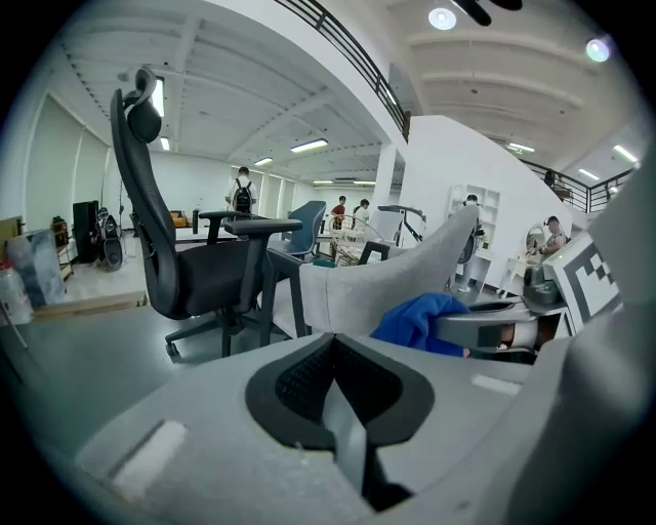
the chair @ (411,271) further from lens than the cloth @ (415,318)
yep
